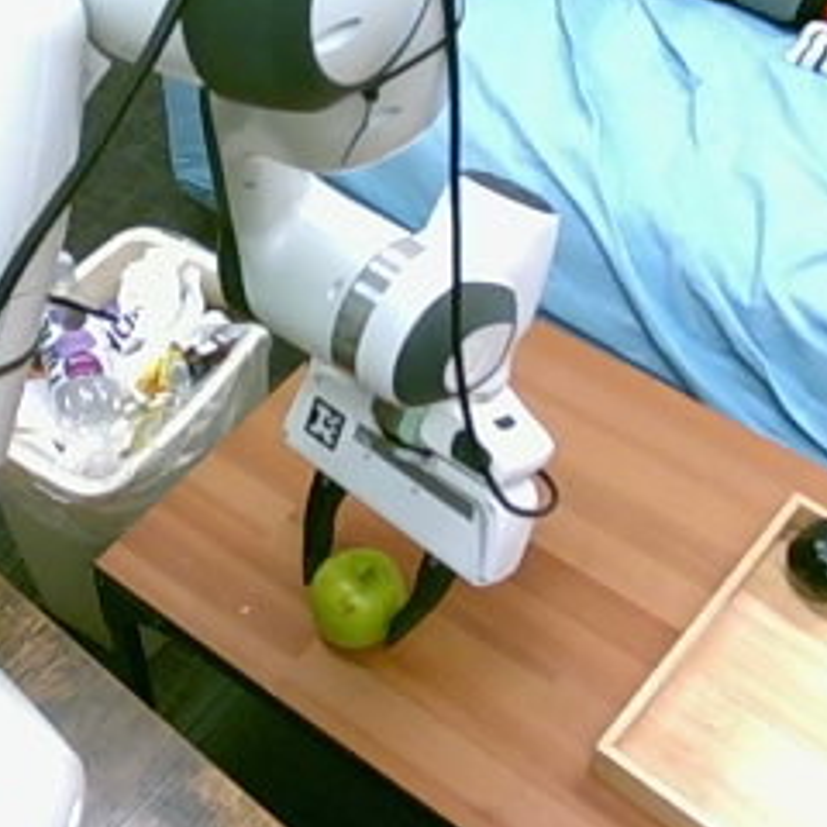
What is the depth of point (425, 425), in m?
0.908
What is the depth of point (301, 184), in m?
0.823
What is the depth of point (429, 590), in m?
0.964
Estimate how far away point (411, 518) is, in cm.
95.5
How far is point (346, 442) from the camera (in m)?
0.987
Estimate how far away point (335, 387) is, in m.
0.985
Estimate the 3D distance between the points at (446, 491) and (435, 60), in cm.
40.5
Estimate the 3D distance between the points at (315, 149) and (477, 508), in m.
0.360
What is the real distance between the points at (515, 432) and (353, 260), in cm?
18.3
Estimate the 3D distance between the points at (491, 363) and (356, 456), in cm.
17.1
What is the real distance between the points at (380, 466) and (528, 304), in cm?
16.5
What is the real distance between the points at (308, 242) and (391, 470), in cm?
20.8
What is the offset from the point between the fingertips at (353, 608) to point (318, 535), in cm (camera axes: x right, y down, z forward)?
-2.6, -5.4, -0.1
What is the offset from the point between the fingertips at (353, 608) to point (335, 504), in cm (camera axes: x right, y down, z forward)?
-1.3, -7.9, -1.5
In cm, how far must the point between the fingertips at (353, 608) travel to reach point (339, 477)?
10.4
